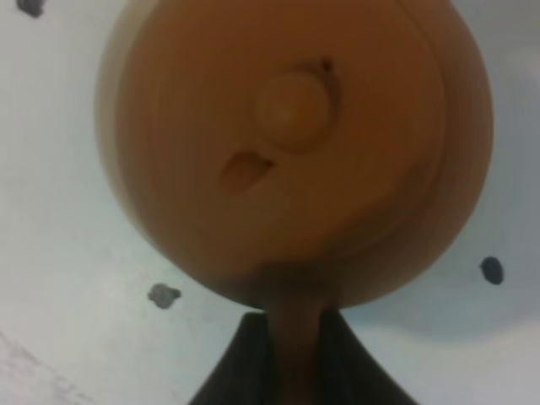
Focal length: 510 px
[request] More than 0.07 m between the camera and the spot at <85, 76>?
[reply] Yep.
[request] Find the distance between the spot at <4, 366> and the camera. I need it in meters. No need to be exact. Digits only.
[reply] 0.17
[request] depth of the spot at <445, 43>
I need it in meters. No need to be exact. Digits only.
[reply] 0.15
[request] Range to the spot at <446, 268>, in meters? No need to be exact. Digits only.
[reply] 0.17
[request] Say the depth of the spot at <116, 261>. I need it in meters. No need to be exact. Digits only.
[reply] 0.17
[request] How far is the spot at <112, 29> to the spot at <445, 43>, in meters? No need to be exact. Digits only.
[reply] 0.10
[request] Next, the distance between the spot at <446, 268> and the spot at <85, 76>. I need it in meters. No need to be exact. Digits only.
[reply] 0.13
